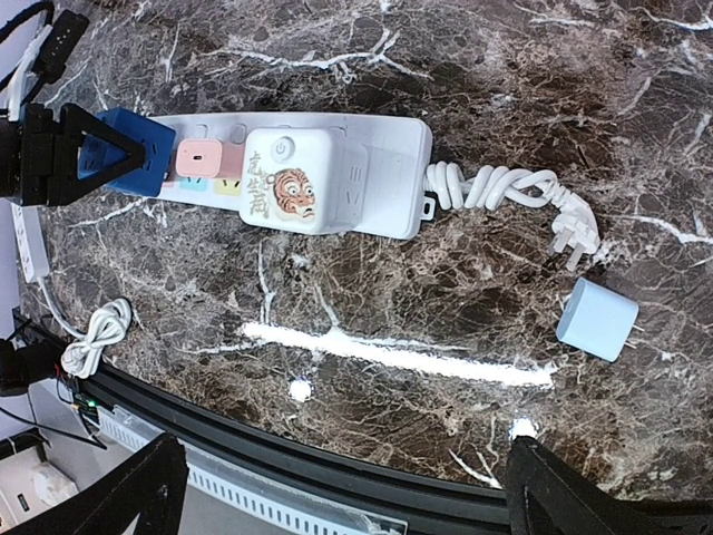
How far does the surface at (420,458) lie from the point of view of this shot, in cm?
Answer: Around 28 cm.
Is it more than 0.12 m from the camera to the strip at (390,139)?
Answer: Yes
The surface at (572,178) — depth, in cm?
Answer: I'd say 22 cm.
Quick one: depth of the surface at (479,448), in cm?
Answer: That's 26 cm.
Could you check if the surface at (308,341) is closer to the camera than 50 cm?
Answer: Yes
